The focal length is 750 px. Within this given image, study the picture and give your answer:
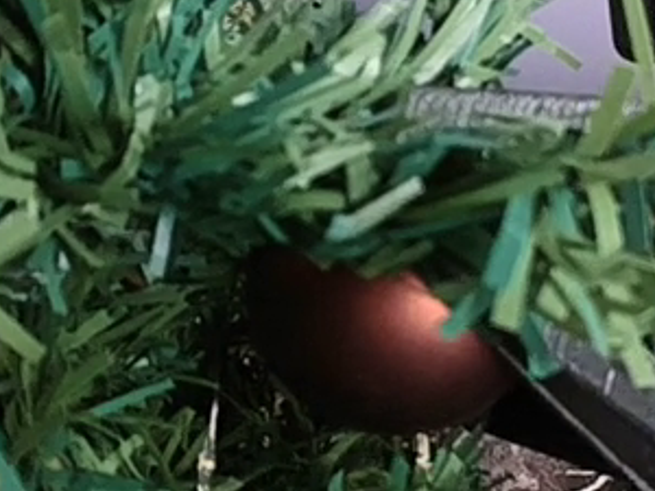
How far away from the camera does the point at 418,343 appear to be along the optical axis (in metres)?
0.10

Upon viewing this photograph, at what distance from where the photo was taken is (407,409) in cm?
10.0

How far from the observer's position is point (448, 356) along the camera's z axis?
0.319 feet

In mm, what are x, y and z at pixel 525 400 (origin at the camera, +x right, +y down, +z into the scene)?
(41, 33, 152)

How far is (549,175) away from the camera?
0.07 metres

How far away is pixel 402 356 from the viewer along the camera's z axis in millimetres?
96

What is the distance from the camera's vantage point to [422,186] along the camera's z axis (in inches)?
2.87

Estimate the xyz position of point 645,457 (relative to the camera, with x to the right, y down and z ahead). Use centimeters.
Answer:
(4.5, 3.1, 9.8)

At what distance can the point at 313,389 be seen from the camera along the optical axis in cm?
10.1

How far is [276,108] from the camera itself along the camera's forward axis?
71 mm

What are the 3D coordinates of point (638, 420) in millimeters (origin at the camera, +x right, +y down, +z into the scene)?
(41, 24, 93)

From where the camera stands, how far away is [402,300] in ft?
0.30
